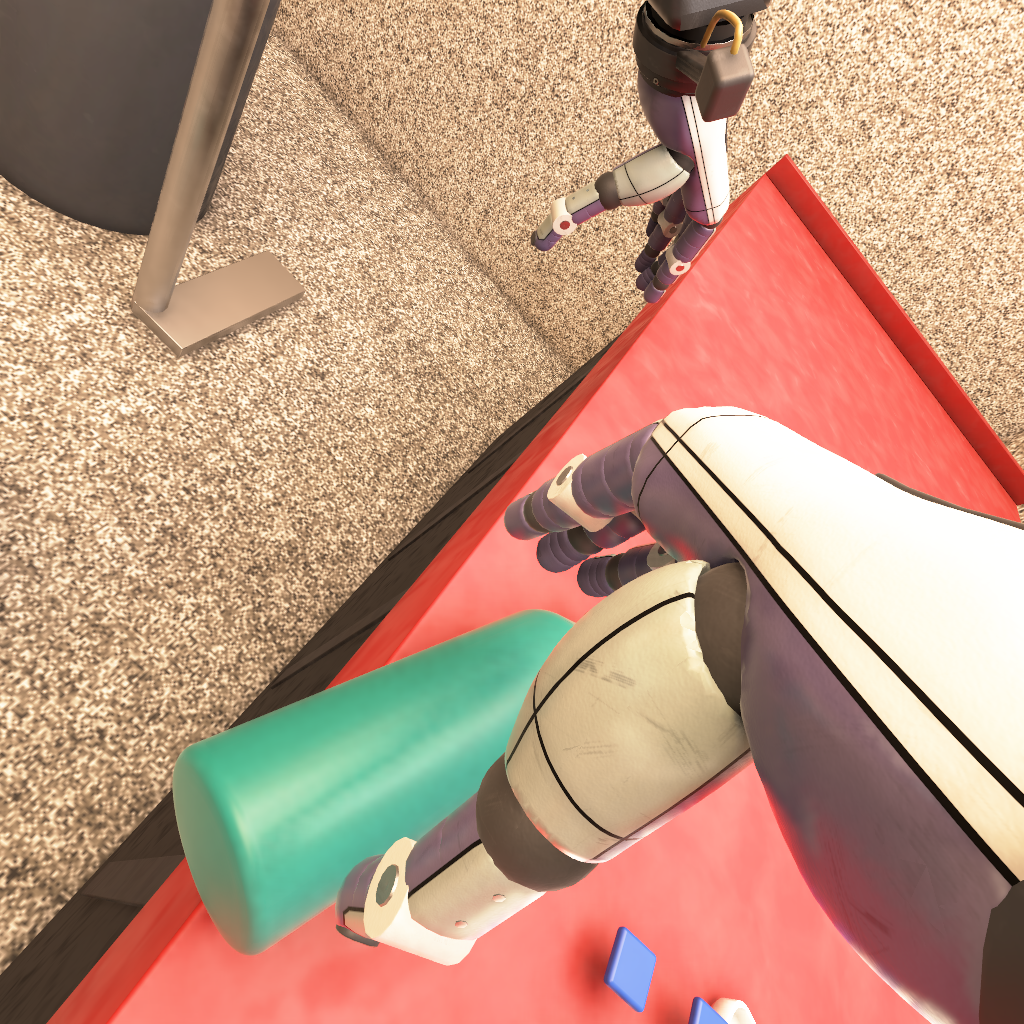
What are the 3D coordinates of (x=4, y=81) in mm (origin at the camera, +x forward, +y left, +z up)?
(1008, 826, 701)

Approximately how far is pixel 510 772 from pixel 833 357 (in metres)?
0.922

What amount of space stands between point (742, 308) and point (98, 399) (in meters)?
1.057

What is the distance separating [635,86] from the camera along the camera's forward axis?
1.502 meters

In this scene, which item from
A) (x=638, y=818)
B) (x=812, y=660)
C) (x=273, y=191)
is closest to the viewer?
(x=812, y=660)

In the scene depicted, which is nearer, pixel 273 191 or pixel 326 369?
pixel 326 369

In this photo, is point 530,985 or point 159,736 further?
point 159,736

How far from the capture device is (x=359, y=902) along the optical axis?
122 millimetres

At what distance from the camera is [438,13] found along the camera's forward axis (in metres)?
1.597

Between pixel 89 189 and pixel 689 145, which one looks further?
pixel 89 189

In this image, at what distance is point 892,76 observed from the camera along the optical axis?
51.04 inches

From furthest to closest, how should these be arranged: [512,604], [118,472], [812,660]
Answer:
[118,472] → [512,604] → [812,660]

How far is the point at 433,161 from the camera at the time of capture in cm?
182.5

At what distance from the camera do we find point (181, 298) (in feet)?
4.039

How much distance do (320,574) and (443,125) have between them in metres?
1.347

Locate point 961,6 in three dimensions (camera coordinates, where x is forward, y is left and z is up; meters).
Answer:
(1.198, -0.870, 0.978)

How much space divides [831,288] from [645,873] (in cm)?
101.0

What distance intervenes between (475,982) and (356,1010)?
0.048m

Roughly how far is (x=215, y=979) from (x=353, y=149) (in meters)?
2.058

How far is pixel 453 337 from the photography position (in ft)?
5.702

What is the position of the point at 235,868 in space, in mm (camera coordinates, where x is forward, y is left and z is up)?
(158, 70, -91)

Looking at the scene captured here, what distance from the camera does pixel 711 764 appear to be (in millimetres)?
80

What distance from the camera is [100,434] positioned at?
1062 millimetres
